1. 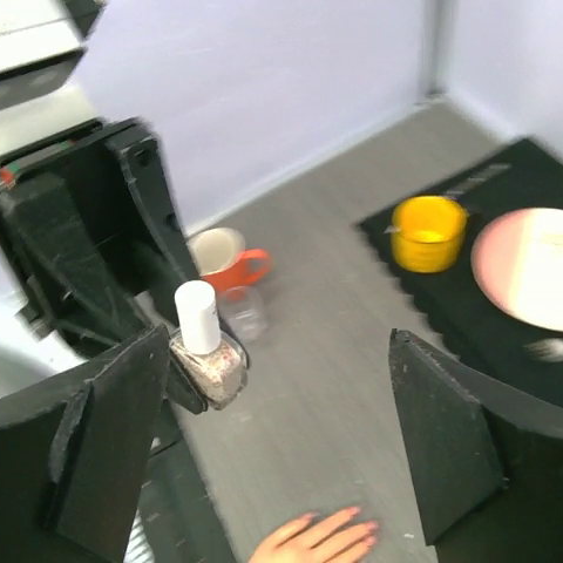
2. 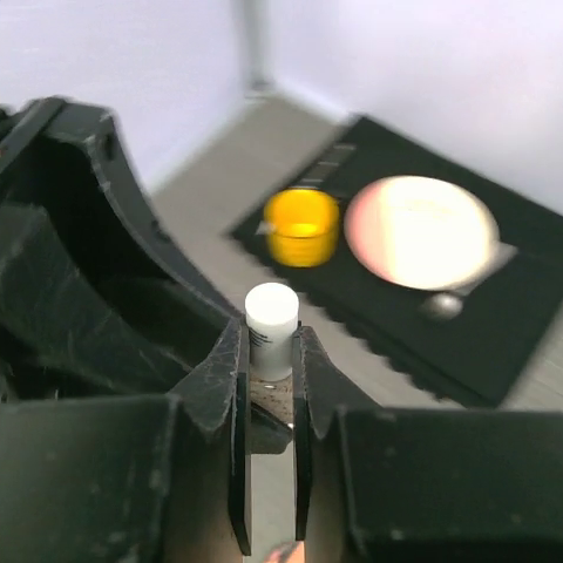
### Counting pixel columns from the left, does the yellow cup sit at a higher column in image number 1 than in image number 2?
yes

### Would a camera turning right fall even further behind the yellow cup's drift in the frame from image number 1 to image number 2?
yes

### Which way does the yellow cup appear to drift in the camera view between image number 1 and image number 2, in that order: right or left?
left

